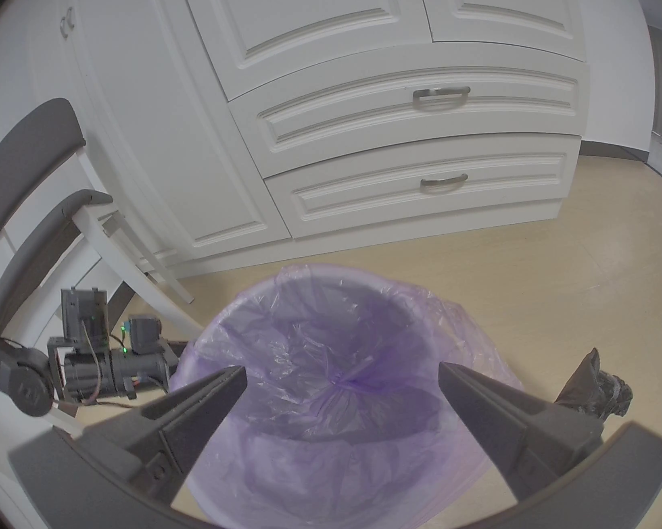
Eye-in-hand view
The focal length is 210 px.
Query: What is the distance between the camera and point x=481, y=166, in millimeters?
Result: 371 mm
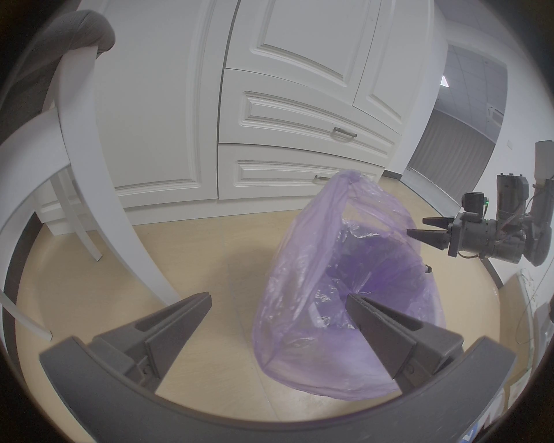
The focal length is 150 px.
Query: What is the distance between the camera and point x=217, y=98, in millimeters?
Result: 269 mm
